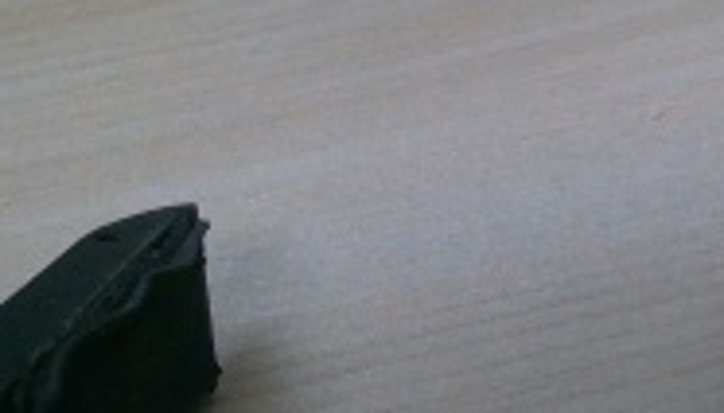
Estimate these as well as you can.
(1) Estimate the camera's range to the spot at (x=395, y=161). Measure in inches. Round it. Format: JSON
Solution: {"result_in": 5}
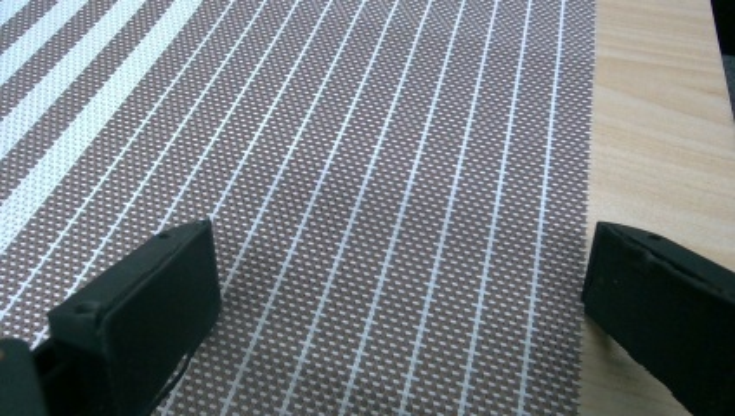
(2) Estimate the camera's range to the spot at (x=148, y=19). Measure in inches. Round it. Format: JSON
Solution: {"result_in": 6}
